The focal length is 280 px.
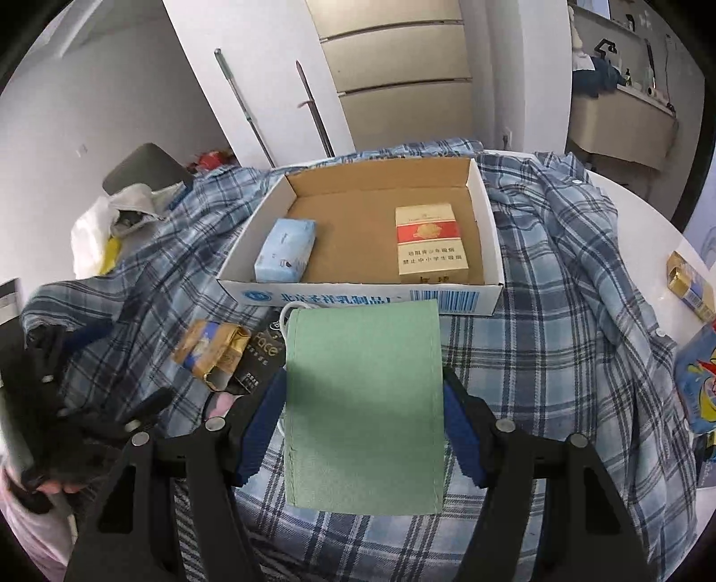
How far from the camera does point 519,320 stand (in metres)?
0.187

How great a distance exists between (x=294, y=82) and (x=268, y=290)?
155.4 centimetres

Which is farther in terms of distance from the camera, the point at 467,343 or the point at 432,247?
the point at 432,247

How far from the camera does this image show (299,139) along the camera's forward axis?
1486 millimetres

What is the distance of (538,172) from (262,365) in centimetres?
32.6

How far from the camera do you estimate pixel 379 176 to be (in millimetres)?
309

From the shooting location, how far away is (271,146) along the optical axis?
60.53 inches

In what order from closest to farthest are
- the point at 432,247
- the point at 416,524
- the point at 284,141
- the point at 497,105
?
the point at 416,524 < the point at 432,247 < the point at 497,105 < the point at 284,141

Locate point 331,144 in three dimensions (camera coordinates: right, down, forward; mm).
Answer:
(-140, -838, 1321)

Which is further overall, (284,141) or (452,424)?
(284,141)

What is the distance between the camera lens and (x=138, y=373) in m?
0.244

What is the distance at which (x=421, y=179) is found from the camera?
0.979 ft

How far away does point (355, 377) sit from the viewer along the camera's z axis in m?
0.114

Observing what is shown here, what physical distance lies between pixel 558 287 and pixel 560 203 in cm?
8.4

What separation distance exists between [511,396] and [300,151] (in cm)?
179.3

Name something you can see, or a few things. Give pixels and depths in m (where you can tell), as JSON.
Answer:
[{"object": "blue snack bag", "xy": [698, 384]}, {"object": "plaid shirt", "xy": [559, 313], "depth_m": 0.178}, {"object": "box", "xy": [358, 297], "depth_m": 0.206}, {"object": "green pouch", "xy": [364, 403], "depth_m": 0.108}, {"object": "white table", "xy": [645, 210]}]

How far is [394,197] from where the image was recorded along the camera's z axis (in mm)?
306

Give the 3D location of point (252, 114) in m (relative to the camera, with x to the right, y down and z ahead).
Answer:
(-0.649, -1.143, 1.338)
